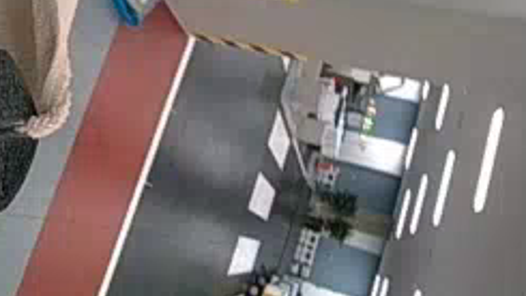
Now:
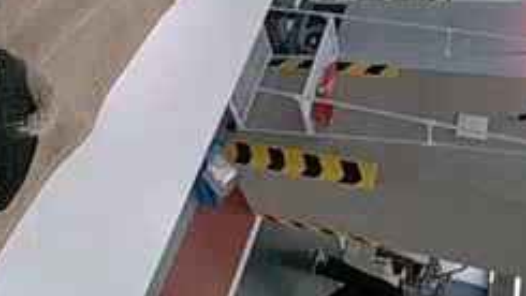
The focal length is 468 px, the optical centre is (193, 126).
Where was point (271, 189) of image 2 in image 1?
[197, 6]
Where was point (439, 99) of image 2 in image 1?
out of view
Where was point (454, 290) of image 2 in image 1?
[389, 105]
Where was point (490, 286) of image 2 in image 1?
[422, 100]
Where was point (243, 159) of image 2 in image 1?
out of view
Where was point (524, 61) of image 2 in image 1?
out of view
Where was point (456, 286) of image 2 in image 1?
[391, 101]
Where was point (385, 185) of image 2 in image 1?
out of view
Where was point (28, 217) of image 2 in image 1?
out of view
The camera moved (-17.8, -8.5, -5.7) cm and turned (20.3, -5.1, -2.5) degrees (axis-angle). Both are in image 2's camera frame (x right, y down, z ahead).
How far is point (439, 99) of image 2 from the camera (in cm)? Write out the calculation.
Match in image 1: out of view, so can't triangulate
Depth ≈ 229.3 cm
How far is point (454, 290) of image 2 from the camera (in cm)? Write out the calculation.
Match in image 1: (389, 105)
Lens distortion: small
Corrected for the turn = (389, 105) rotated by (-20.3, 5.1, 2.5) degrees = (450, 289)
Disparity in x = 450 - 454 = -4 px, too small to triangulate
Depth ≈ 1215.0 cm
